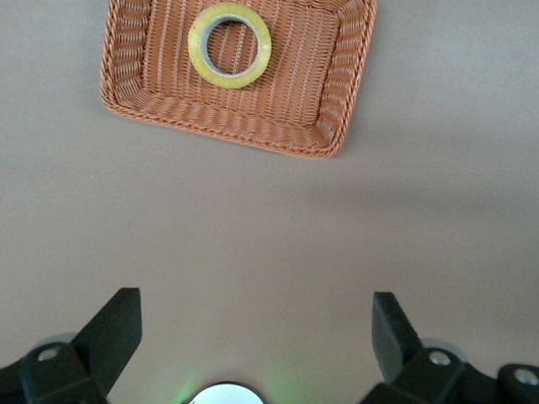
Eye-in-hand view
Q1. Would the tape fit inside a box that only just holds the basket at column 240, row 129?
A1. yes

Q2. After setting the jaws for the tape and then reaching for the basket at column 240, row 129, is the jaw gap too wide or too narrow?
A2. too narrow

